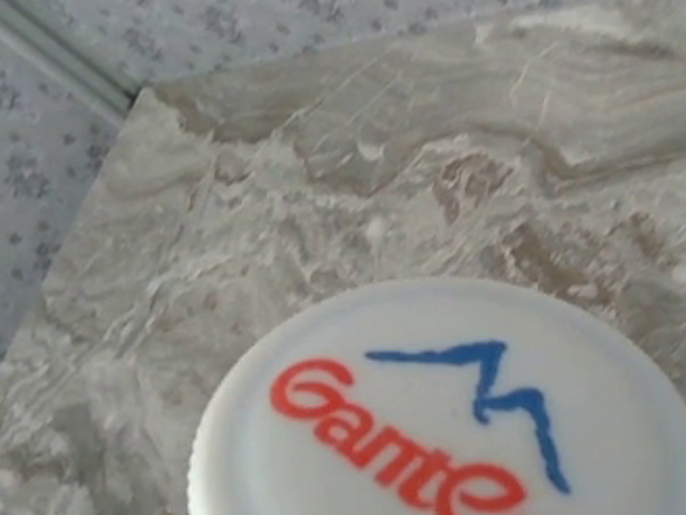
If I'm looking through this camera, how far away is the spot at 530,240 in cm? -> 44.6cm
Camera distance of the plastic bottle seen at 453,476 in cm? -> 6.4cm
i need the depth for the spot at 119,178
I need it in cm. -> 76.3cm
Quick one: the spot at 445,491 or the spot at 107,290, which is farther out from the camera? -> the spot at 107,290
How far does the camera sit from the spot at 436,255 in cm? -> 48.3cm
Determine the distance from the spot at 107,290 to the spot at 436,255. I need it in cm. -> 31.6cm
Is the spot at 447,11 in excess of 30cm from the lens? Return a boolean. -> true
